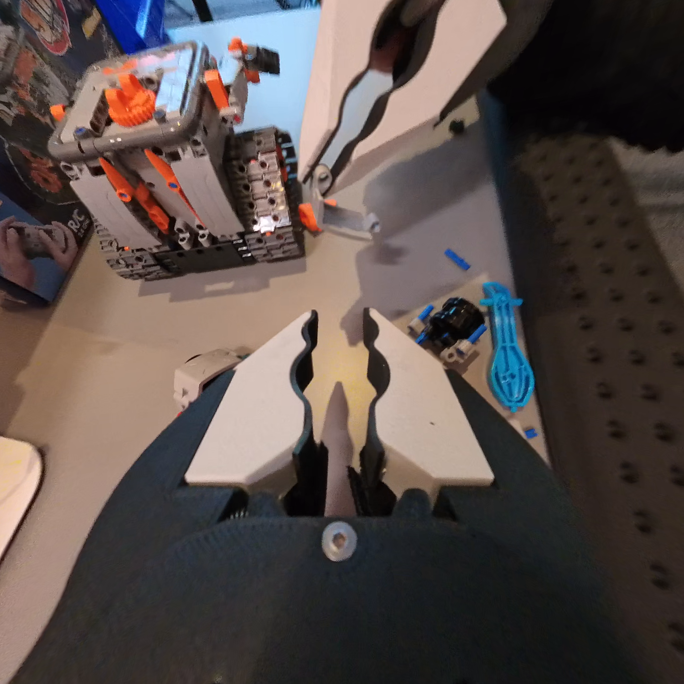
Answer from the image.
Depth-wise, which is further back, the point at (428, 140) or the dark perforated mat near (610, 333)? The point at (428, 140)
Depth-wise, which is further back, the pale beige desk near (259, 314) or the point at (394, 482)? The pale beige desk near (259, 314)
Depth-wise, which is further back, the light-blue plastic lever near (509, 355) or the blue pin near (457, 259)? The blue pin
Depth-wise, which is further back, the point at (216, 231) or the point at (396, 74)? The point at (216, 231)
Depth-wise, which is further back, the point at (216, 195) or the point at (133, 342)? The point at (133, 342)
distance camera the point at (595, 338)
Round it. 18 cm
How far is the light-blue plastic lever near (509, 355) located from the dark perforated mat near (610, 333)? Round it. 6 cm
